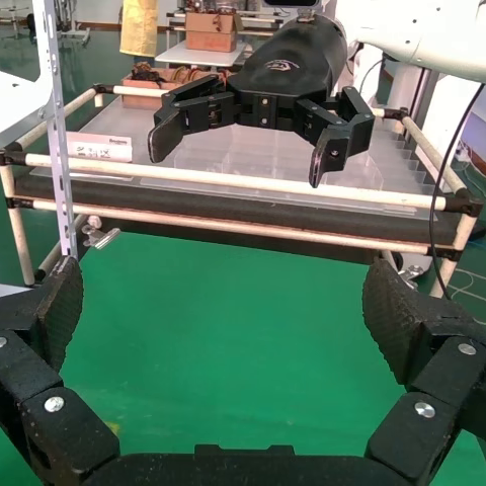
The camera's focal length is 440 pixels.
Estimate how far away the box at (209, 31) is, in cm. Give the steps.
Actual size ≈ 38.3 cm
Edges: (187, 30), (236, 33)
Apparent size = √((236 − 187)² + (33 − 30)²) = 49 px
Depth = focal length × actual size ÷ apparent size = 440 × 38.3 ÷ 49 = 343.9 cm
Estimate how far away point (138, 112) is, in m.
1.421
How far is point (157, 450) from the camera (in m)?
0.492
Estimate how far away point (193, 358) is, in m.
0.603
